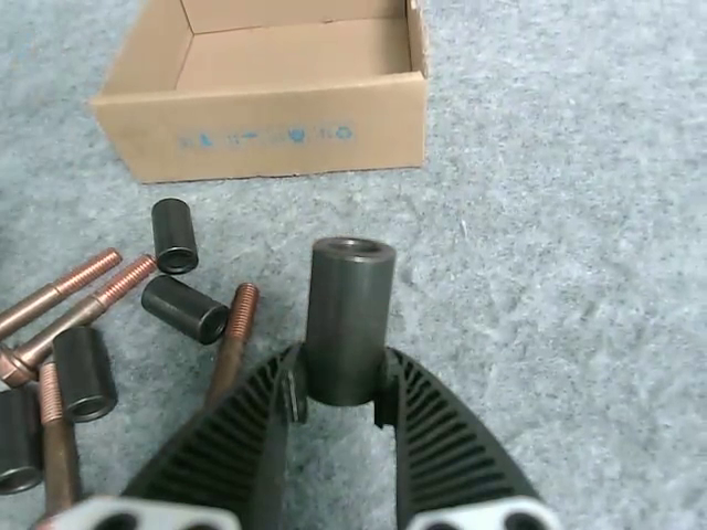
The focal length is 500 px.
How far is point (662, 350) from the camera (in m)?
0.186
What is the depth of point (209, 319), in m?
0.198
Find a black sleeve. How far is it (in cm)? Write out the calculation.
Position in the image: (350, 315)
Endpoints: (335, 405), (355, 237)
Size in the image = √((355 − 335)² + (405 − 237)²) = 169 px
Physical size ≈ 3.8 cm
Distance = focal length × physical size ÷ size in the image = 500 × 3.8 ÷ 169 = 11.2 cm
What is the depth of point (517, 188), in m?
0.239
